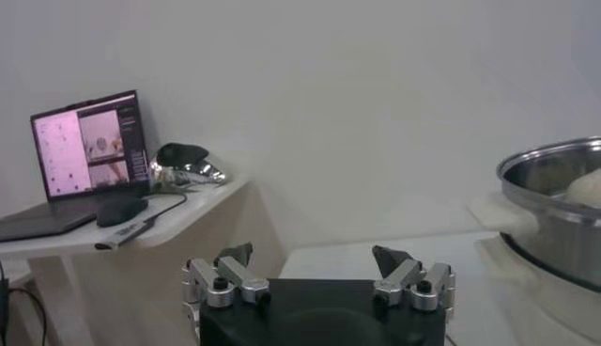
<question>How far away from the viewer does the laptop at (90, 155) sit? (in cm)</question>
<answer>79.0 centimetres</answer>
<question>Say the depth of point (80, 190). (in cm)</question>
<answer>81.2 centimetres</answer>
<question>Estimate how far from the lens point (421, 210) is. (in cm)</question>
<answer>70.2 centimetres</answer>
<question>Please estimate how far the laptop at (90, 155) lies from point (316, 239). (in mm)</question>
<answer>620 millimetres</answer>
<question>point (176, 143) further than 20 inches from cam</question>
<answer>Yes</answer>
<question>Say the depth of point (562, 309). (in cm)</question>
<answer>28.0 centimetres</answer>
